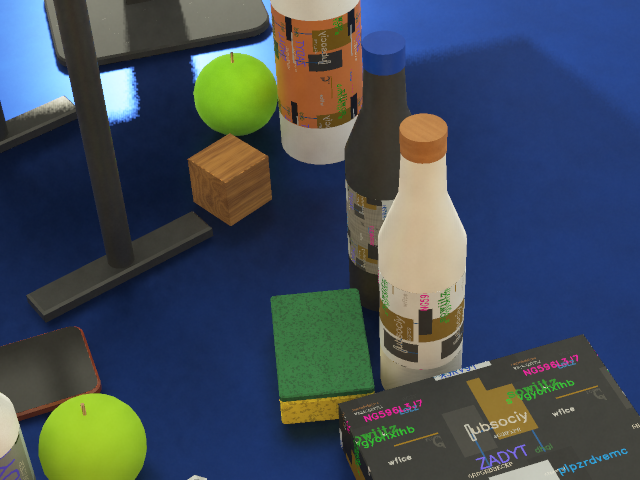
The width across the bottle at column 421, row 263 works out to 5.8 cm.
Seen from the camera, the cube at column 230, row 179 lies at a depth of 107.7 cm.
The sponge at column 320, row 353 is approximately 6.7 cm in width.
